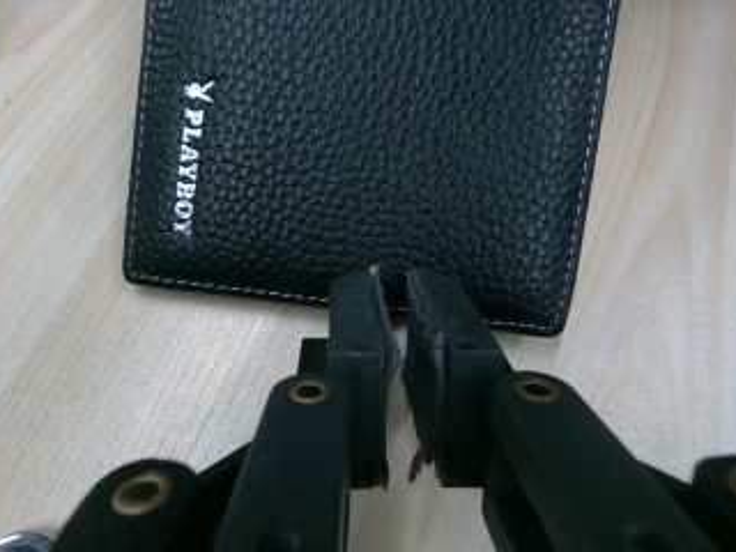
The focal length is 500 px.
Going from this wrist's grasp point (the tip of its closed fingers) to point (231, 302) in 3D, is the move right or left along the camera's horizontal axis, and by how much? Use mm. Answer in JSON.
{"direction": "left", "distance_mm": 37}

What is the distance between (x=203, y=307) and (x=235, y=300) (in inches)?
0.42

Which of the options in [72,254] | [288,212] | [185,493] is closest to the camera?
[185,493]

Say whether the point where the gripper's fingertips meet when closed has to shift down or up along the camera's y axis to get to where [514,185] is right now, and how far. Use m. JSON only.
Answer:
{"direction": "up", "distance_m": 0.025}

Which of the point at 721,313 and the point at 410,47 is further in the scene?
the point at 721,313

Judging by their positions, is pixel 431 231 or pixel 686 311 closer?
pixel 431 231

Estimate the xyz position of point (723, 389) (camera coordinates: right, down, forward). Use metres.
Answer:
(0.081, 0.026, 0.116)

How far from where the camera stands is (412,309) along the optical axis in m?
0.088

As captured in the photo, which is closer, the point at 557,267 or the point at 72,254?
the point at 557,267

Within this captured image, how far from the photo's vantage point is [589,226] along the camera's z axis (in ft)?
0.423

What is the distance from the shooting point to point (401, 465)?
0.107 m

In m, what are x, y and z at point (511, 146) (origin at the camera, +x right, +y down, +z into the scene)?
(0.028, -0.025, 0.098)

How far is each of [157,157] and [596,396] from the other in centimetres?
10.7

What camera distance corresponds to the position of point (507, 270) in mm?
98

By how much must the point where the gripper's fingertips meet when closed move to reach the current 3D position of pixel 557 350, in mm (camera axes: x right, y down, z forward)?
(38, 10, 2)

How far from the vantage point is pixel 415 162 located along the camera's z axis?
3.86 inches

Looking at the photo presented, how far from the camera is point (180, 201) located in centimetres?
9.6

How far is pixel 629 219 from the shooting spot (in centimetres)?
13.0

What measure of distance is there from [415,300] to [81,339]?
0.259 feet

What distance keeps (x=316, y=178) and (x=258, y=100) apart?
0.76 inches

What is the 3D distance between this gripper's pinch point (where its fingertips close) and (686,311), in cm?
7.1

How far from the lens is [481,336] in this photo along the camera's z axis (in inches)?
2.95

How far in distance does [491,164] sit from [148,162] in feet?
0.220

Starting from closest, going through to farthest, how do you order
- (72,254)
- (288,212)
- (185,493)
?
1. (185,493)
2. (288,212)
3. (72,254)

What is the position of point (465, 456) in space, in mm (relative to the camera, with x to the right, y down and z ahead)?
(14, 27, 75)

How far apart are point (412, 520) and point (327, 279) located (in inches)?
2.09

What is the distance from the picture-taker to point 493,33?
0.098 m
